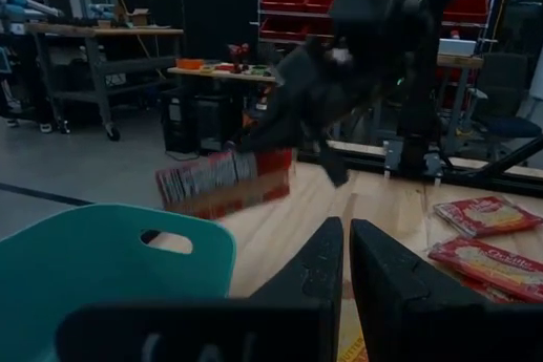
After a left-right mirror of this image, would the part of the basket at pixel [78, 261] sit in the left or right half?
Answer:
right
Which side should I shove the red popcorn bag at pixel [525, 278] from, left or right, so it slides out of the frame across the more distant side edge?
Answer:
right
